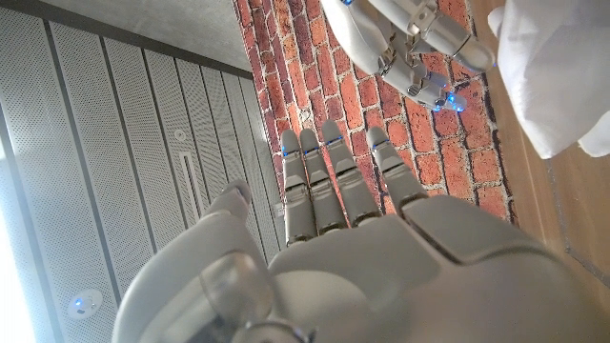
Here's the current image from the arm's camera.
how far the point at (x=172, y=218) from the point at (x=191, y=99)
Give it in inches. around 31.4 in
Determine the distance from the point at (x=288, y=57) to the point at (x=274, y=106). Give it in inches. around 7.9 in
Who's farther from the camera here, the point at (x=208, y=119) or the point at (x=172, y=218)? the point at (x=208, y=119)
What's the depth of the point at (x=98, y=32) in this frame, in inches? around 46.1 in
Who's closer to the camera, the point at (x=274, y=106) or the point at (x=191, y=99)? the point at (x=274, y=106)
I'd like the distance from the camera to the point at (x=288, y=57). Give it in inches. around 36.4 in
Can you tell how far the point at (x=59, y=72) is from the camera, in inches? around 40.2 in
